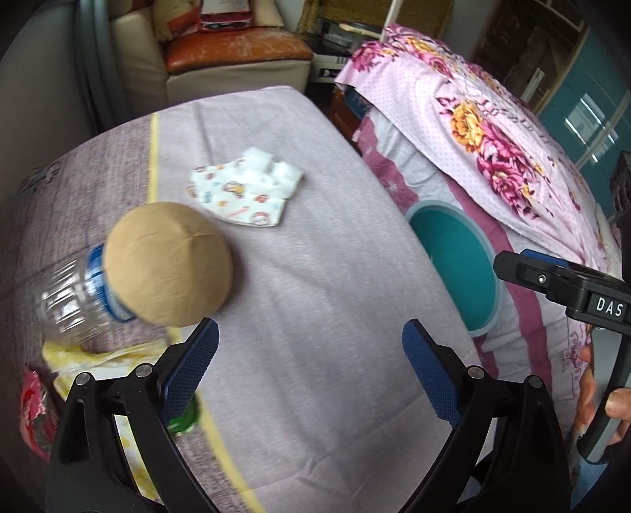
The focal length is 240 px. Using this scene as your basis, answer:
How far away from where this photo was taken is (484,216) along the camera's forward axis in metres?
0.400

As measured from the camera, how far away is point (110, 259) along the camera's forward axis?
115 mm

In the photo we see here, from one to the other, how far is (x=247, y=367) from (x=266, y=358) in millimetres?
16

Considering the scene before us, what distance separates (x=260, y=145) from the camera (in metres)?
0.270

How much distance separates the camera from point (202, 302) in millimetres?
144

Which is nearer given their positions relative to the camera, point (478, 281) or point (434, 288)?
point (434, 288)

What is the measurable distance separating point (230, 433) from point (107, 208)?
0.828 ft

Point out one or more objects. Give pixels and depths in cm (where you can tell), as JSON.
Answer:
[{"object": "clear plastic bottle", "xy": [75, 299]}, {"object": "yellow wrapper", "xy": [98, 359]}, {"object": "green cap", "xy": [183, 424], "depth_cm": 12.8}, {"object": "red packet", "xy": [31, 399]}, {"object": "pink floral cover", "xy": [492, 130], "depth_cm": 34.7}, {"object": "lilac cloth-covered table", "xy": [315, 315], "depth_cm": 19.2}]

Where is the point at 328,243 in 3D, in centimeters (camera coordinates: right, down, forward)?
(1.8, -1.3, 22.5)

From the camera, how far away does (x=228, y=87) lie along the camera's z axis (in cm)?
78.8

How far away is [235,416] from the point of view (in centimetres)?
14.5

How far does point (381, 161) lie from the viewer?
61.6 cm

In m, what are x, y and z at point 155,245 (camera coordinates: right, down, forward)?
(-0.092, -0.007, 0.126)

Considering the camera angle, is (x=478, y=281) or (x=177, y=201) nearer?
(x=177, y=201)

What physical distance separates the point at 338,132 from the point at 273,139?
9.6 cm

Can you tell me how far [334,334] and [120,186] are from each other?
0.921 ft

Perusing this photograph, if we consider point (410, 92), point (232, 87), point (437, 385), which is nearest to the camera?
point (437, 385)

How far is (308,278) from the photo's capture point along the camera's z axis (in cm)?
20.5
